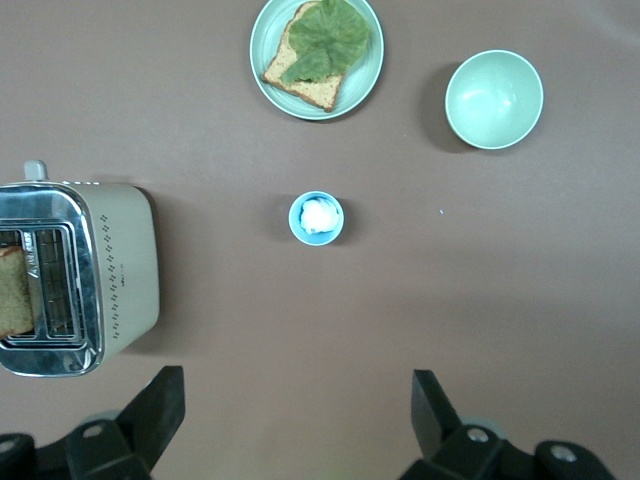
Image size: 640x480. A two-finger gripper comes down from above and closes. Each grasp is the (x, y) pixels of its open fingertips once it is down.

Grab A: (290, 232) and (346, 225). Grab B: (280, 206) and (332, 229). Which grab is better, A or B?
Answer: A

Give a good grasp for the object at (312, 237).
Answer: [[300, 192], [344, 229]]

